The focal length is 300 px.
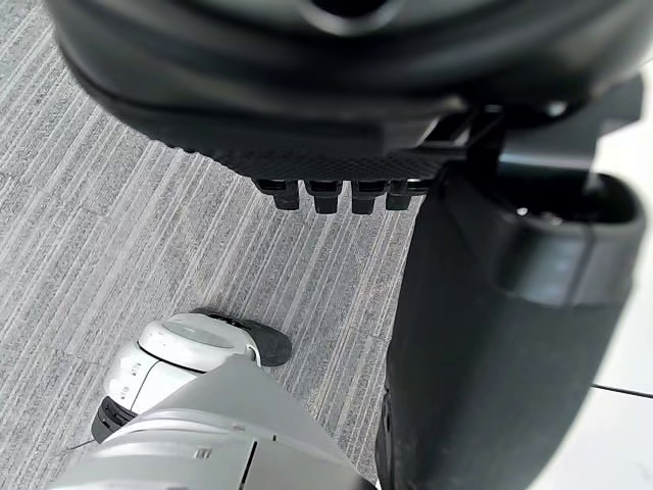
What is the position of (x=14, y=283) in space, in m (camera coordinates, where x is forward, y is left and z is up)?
(0.508, 0.552, -0.042)

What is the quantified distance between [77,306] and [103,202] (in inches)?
7.44

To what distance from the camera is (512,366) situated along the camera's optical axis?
4.5 centimetres

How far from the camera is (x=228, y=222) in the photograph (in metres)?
0.598

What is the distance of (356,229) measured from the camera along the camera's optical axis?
65.3 centimetres

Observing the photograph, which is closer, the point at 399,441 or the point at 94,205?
the point at 399,441

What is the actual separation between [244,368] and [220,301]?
0.408m

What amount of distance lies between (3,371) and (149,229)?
325mm

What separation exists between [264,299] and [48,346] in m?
0.362

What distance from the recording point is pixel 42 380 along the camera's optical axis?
0.501 m

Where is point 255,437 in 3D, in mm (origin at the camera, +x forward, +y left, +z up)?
(128, 36, -75)

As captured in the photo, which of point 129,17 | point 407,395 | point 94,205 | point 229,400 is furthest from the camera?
point 94,205

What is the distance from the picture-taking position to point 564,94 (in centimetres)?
4.2

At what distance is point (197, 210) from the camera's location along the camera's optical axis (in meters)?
0.589

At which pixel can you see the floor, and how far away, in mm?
(122, 224), 557 mm

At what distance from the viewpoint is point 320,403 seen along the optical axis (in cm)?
59.4

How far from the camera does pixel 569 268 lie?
0.130ft
